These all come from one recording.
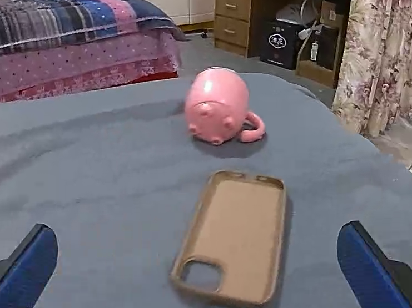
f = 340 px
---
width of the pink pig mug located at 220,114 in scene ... 0.08 m.
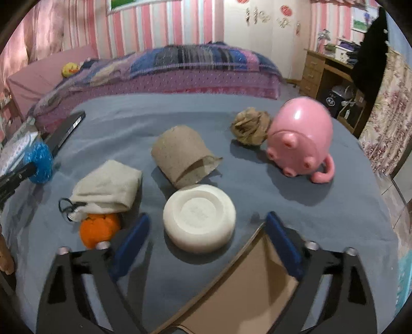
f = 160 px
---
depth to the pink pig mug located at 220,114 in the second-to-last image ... 0.38 m.
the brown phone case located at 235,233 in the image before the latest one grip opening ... 0.08 m.
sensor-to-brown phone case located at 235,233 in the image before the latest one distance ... 0.28 m.
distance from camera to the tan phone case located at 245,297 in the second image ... 0.08 m.
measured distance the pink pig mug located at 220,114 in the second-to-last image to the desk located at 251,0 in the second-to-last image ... 2.13 m.
